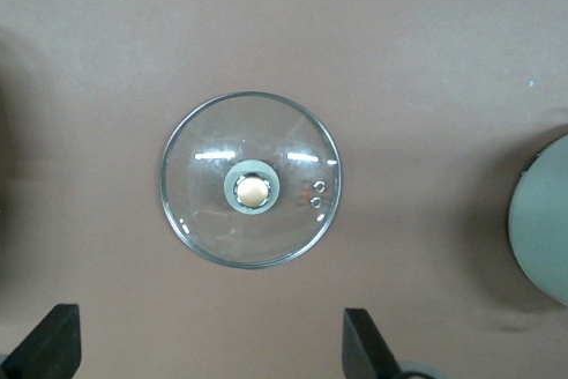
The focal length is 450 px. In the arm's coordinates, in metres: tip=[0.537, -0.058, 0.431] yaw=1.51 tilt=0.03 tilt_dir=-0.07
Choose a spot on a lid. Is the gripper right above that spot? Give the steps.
Lid: pixel (251, 177)
Where the gripper would land: (232, 175)
Error right in the picture: about 0.023 m
Error up in the picture: about -0.001 m
Picture right, in the arm's axes = (cos(yaw), sin(yaw)) = (cos(1.51), sin(1.51)) = (0.061, 0.998)
Picture up, in the arm's axes = (-sin(yaw), cos(yaw)) = (-0.998, 0.061)
Move = error right * picture right + error up * picture up = 0.023 * (0.061, 0.998) + (-0.001) * (-0.998, 0.061) = (0.002, 0.023) m
New position = tip + move = (0.537, -0.058) + (0.002, 0.023) = (0.539, -0.035) m
Length of the move = sqrt(0.002^2 + 0.023^2) = 0.023 m
Lined up (within 0.02 m)? 0.023 >= 0.02, so no
